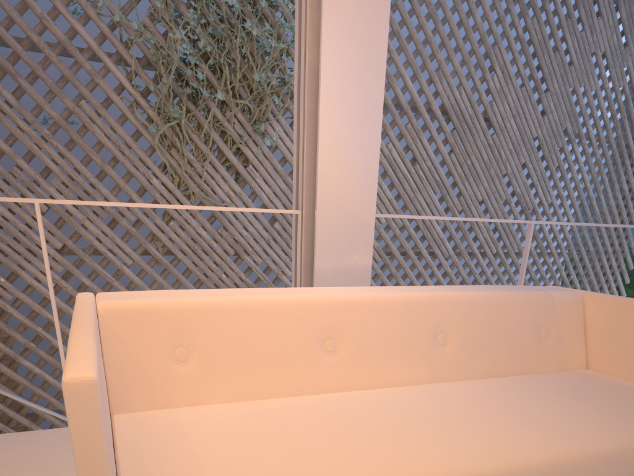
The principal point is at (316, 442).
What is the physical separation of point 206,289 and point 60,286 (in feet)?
6.15

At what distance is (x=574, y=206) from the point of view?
3.67m

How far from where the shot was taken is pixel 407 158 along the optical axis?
114 inches

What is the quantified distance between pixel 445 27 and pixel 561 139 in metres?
1.44

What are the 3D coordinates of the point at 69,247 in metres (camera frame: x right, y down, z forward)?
(-1.11, -0.87, 2.28)

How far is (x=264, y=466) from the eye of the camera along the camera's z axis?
1.85 ft

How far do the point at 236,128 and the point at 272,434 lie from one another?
221cm

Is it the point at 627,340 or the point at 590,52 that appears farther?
the point at 590,52

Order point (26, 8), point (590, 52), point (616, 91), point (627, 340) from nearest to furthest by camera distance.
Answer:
point (627, 340) → point (26, 8) → point (590, 52) → point (616, 91)

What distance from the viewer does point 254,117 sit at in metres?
2.42

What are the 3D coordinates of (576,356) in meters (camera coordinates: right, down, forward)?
(0.53, -0.18, 1.04)

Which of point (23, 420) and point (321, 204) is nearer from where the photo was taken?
point (321, 204)

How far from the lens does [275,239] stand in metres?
2.72

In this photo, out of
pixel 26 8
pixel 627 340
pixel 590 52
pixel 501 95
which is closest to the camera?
pixel 627 340

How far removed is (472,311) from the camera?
0.94 meters

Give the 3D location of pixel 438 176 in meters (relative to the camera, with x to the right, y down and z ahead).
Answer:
(0.72, -1.59, 3.04)

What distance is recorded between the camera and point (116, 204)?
1074 millimetres

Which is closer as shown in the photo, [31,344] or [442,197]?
[31,344]

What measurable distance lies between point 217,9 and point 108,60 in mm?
532

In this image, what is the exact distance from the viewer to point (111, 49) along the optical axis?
3219 millimetres

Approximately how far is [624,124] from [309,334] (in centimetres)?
412

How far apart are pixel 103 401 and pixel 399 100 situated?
304 centimetres

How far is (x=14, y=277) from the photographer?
2.27m
